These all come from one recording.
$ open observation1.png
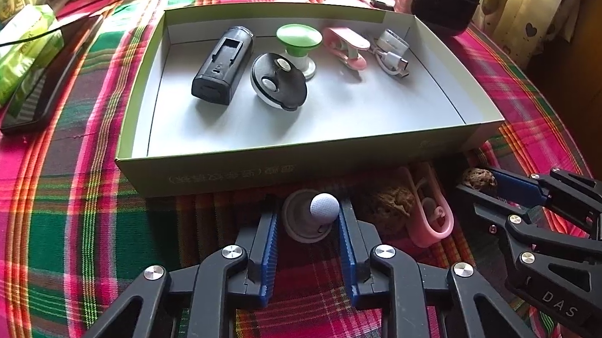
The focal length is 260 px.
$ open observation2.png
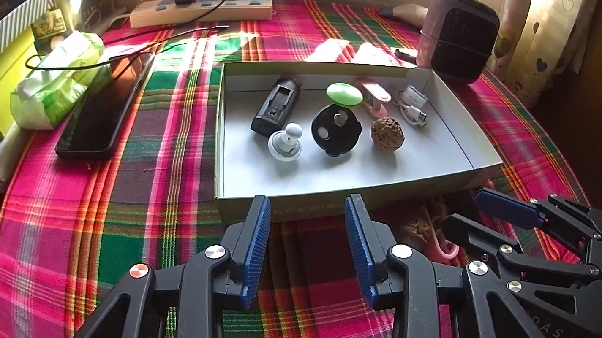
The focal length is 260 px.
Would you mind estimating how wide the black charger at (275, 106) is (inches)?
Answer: Probably around 1.0 in.
